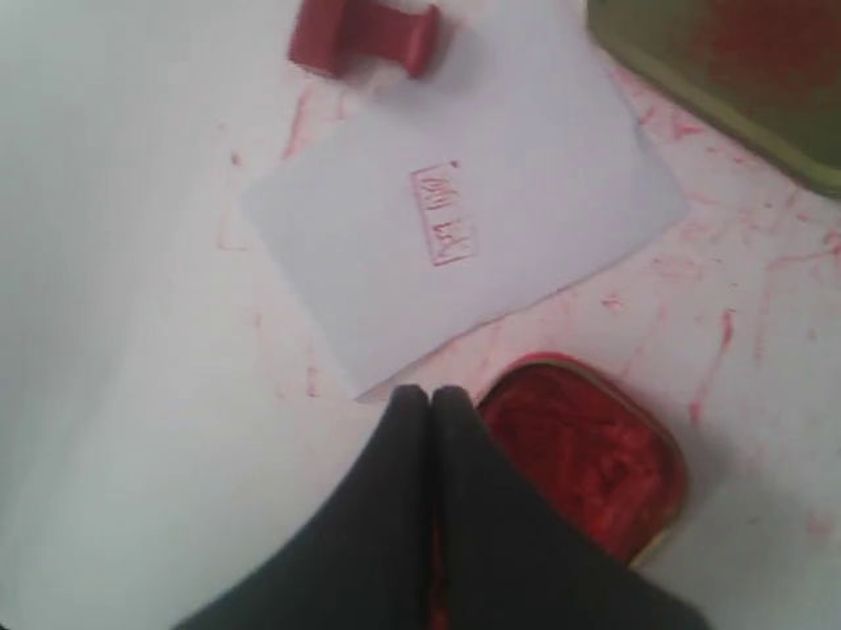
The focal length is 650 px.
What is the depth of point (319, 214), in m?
0.270
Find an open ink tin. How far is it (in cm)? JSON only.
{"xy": [586, 453], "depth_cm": 24.8}
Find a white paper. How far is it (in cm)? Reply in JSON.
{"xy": [459, 235], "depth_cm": 25.8}
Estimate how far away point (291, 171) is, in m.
0.271
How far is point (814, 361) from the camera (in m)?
0.235
